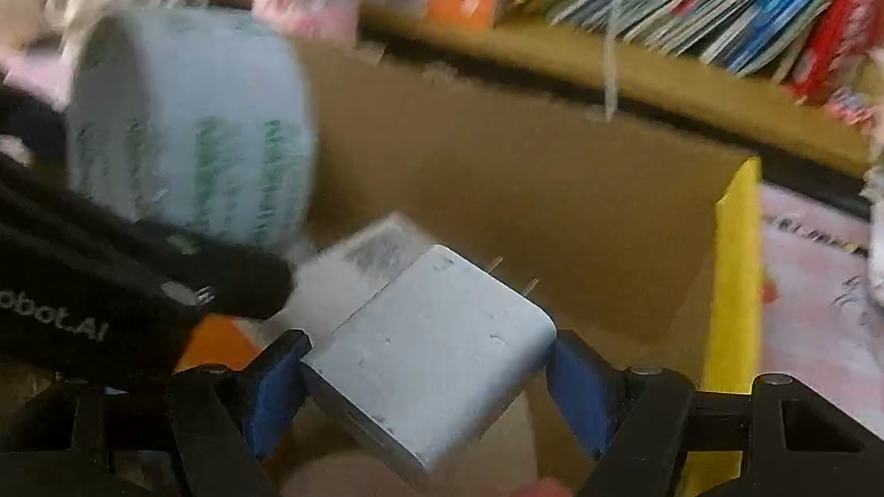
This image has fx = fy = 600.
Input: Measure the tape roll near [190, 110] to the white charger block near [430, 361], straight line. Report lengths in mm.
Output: 78
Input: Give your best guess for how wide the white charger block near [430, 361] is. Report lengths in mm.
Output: 49
